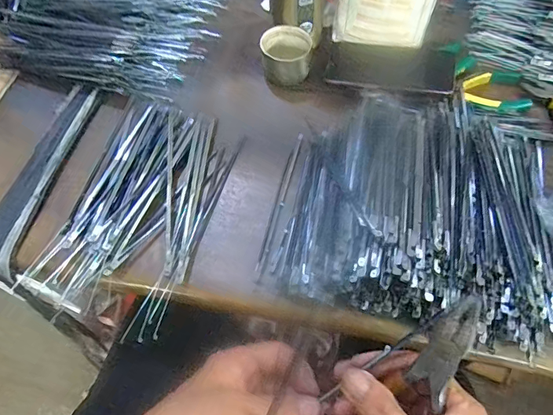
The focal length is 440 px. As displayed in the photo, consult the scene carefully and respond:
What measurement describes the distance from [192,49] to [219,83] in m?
0.062

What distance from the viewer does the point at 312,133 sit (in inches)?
19.70

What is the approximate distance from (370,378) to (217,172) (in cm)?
29.9

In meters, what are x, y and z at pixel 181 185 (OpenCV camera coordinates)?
(-0.102, -0.024, 0.479)

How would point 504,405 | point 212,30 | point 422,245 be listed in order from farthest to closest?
point 504,405 > point 212,30 > point 422,245

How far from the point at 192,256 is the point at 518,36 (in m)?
0.472

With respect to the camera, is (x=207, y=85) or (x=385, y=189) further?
(x=207, y=85)

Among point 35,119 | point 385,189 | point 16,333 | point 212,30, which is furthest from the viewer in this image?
point 16,333

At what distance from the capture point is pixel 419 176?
406mm

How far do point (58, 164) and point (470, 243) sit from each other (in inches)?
17.34

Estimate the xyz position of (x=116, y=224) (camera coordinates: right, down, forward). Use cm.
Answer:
(-15.8, 1.7, 44.0)

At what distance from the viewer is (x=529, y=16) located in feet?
1.709

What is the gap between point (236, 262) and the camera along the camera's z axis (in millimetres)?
438

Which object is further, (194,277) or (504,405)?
(504,405)

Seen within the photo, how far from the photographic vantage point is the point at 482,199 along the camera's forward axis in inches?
15.69

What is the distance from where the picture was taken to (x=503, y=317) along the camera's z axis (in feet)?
1.217

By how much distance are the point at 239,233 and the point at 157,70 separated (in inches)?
9.72

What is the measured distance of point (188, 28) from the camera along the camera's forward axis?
1.924ft

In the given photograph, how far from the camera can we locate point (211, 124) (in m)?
0.510

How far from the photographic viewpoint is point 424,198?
1.281 ft

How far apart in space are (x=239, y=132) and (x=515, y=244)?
31.7 centimetres

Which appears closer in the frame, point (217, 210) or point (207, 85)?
point (217, 210)

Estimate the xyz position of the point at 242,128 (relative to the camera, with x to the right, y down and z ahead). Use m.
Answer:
(-0.041, -0.094, 0.526)
